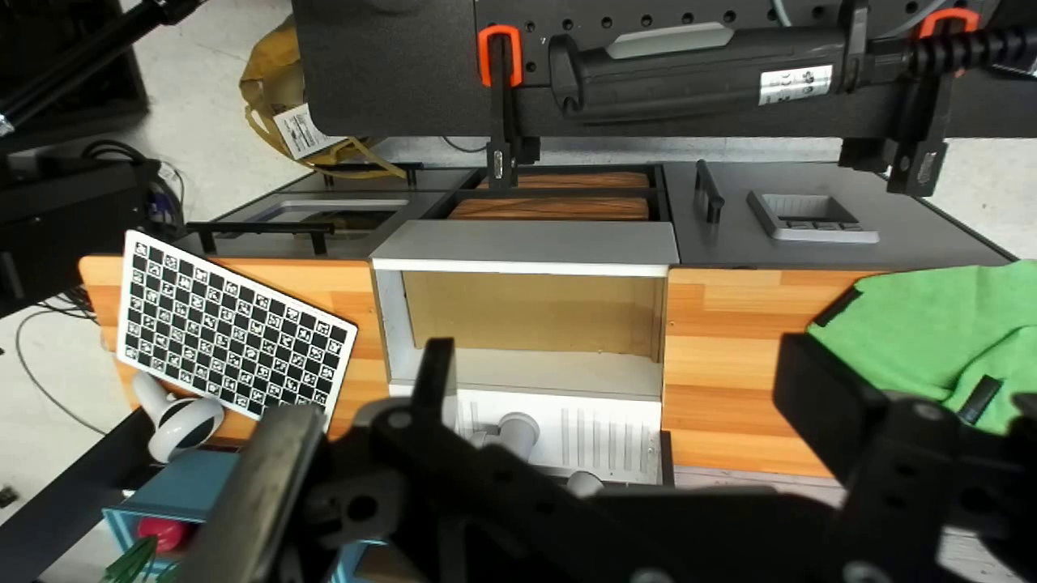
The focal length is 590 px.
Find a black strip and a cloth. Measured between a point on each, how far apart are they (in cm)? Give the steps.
Black strip: pixel (851, 294), depth ~ 58.6 cm
Cloth: pixel (934, 330), depth ~ 56.2 cm
Difference across the image ~ 7.3 cm
Depth difference = 58.6 - 56.2 = 2.4 cm
Distance = sqrt(difference across the image**2 + depth difference**2) = sqrt(7.3**2 + 2.4**2) = 7.7 cm
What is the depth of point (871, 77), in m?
0.386
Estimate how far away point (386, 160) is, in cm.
122.3
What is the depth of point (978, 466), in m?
0.111
